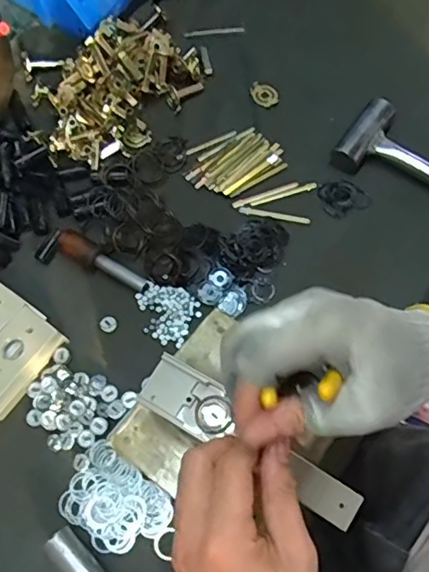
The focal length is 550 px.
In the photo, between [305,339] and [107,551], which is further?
[107,551]

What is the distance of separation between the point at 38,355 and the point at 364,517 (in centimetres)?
35.1

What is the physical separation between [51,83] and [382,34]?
1.225 feet

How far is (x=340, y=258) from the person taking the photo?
53.0cm

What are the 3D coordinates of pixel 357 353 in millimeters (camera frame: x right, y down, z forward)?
(76, 36, 291)

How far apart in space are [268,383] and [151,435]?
0.191 m

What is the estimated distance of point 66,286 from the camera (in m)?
0.531

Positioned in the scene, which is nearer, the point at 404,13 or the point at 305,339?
the point at 305,339

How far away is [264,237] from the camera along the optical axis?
525mm

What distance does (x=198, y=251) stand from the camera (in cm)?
53.1

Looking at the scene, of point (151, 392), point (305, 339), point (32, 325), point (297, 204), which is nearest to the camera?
point (305, 339)

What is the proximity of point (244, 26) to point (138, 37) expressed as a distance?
4.90 inches

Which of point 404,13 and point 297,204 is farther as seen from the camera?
point 404,13

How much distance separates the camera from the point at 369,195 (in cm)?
54.4

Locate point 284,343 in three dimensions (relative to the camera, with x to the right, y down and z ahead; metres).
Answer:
(0.037, 0.031, 0.289)

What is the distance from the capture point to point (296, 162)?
1.873ft

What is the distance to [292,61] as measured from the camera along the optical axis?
608mm

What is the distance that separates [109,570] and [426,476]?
1.065ft

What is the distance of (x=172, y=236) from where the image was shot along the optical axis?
1.764ft

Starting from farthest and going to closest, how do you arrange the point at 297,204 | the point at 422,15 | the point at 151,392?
1. the point at 422,15
2. the point at 297,204
3. the point at 151,392

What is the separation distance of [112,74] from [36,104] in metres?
0.095

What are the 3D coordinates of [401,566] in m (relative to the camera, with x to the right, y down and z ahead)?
(0.173, 0.261, 0.495)

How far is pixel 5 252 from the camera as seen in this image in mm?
540
